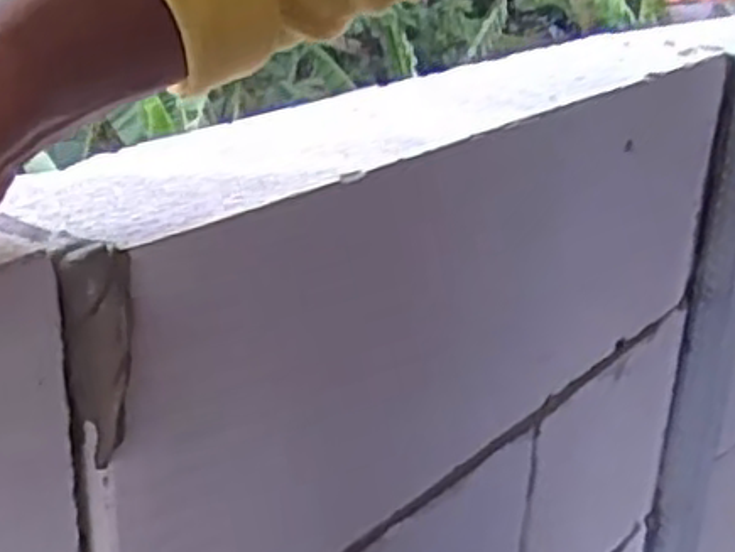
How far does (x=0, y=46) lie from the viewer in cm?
28.1

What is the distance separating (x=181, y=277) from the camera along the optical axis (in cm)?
36.9

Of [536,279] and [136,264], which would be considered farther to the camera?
[536,279]

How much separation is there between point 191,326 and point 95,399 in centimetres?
4.6

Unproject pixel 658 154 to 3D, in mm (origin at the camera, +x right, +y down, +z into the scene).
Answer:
(198, -84, 726)

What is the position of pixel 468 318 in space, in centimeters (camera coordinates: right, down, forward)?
(5.5, 2.3, 57.2)

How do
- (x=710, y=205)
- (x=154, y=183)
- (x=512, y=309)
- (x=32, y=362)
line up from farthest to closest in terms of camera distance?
(x=710, y=205) > (x=512, y=309) > (x=154, y=183) > (x=32, y=362)

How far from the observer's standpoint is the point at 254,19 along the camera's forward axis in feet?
1.100

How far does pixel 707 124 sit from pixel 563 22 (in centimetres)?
13.7

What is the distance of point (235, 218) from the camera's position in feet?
1.269

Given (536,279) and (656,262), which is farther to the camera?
(656,262)

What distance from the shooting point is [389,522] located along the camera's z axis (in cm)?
55.0

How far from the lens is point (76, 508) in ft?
1.221

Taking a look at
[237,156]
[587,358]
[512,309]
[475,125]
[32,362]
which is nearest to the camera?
[32,362]

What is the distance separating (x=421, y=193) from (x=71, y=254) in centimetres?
20.0

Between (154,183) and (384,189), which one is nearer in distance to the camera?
(154,183)

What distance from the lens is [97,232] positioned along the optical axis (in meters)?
0.359

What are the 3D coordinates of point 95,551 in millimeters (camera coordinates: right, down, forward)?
(-105, 106, 388)

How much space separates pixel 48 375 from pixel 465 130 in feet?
0.857

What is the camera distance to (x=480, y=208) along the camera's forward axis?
0.547 metres

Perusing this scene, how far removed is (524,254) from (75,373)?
32.0cm

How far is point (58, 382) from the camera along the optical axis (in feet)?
1.144

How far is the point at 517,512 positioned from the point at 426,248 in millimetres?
248
